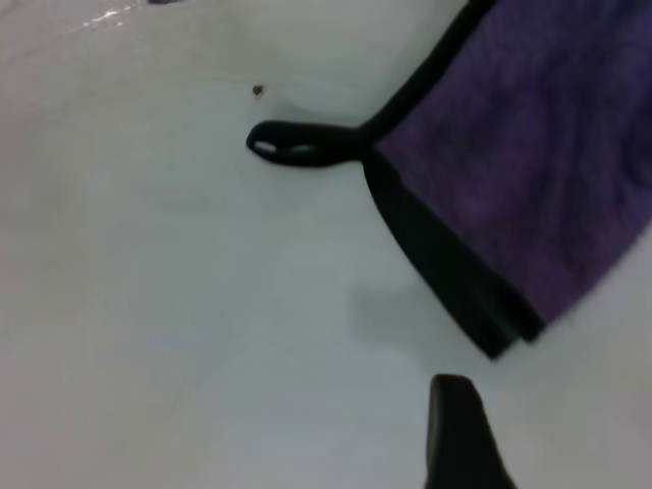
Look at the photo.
How much distance lies between the spot at pixel (546, 443) and the spot at pixel (102, 278), point to point? Use mm. Use a full sentence. The distance of the spot at pixel (546, 443) from the spot at pixel (102, 278) is about 211 millimeters.
What's the distance from my viewpoint to the spot at pixel (645, 405)? Use mm. Use a full sentence. From the lens, the spot at pixel (645, 405) is about 258 millimeters away.
Depth reading at the spot at pixel (71, 282)? Use mm. Use a full sentence. Seen from the camera, the spot at pixel (71, 282) lies at a depth of 293 millimeters.
please estimate depth for the spot at pixel (102, 278)
Use mm. Use a full sentence. The image puts the spot at pixel (102, 278) at a depth of 290 millimeters.
How far would I have to move to get from the spot at pixel (310, 134) to the spot at pixel (387, 85) in a straight line? Use mm. Use a full sentence. The 3D distance between the spot at pixel (310, 134) and the spot at pixel (387, 85) comes to 38 millimeters.
What's the camera's distance to the spot at pixel (387, 85)? Use mm. Use a full sentence. Measured from the camera, the spot at pixel (387, 85) is 258 millimeters away.
For this image, determine the depth of the spot at pixel (53, 360). Use mm. Use a full sentence. The image puts the spot at pixel (53, 360) at a depth of 300 millimeters.
Find the distance between the spot at pixel (645, 405) and the spot at pixel (71, 282). Use mm. Use a full sentence. The estimated distance from the spot at pixel (71, 282) to the spot at pixel (645, 405) is 258 millimeters.
